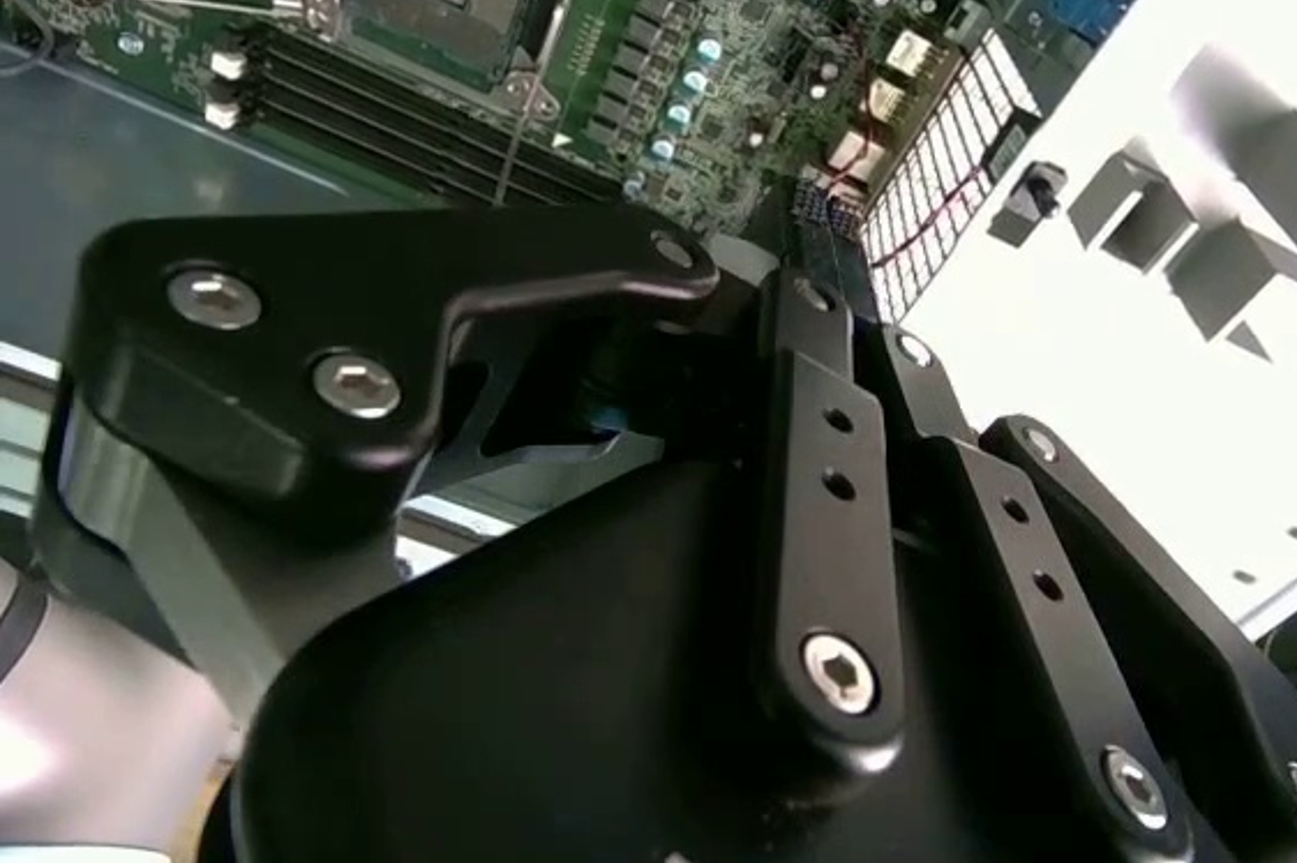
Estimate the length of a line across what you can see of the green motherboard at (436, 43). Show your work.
Actual span ≈ 31.4 cm
Edges: (56, 43), (928, 43)
Span in the image = 928 − 56 = 872 px
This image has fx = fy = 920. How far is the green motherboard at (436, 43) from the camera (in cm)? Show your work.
Depth = focal length × actual span ÷ span in the image = 920 × 31.4 ÷ 872 = 33.1 cm
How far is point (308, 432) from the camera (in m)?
0.068
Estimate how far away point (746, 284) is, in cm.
13.3
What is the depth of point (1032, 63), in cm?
23.2
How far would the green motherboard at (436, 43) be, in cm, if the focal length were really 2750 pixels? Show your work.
Depth = focal length × actual span ÷ span in the image = 2750 × 31.4 ÷ 872 = 99.0 cm
